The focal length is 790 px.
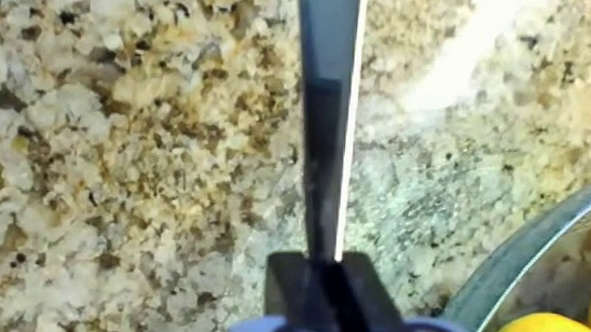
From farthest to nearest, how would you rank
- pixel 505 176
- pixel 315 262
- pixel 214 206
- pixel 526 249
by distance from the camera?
pixel 505 176
pixel 214 206
pixel 526 249
pixel 315 262

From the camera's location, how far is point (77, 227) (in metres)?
0.31

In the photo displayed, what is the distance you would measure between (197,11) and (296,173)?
80 millimetres

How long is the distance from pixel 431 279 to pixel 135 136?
0.520ft

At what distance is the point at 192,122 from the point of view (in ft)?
1.07

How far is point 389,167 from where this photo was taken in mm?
366

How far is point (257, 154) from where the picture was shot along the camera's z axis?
1.113ft

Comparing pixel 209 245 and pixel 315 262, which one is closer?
pixel 315 262

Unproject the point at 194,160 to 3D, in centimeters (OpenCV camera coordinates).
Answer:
(-4.2, -0.3, 32.8)

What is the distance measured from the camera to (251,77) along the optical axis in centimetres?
33.5

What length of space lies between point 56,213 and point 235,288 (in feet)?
0.28

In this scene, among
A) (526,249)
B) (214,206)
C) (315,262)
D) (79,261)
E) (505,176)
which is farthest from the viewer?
(505,176)

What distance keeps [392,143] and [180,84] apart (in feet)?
0.33

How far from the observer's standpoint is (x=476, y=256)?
0.39 meters

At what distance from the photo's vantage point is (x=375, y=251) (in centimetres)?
36.8

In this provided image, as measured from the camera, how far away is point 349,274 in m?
0.16

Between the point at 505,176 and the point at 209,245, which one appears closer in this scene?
the point at 209,245

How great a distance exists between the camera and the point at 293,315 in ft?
0.46

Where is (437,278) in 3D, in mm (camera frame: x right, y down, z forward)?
(66, 54, 383)

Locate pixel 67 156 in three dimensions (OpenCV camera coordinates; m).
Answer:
(-0.090, -0.004, 0.306)

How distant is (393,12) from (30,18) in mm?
154

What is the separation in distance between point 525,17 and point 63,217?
0.746ft

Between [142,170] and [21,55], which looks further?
[142,170]
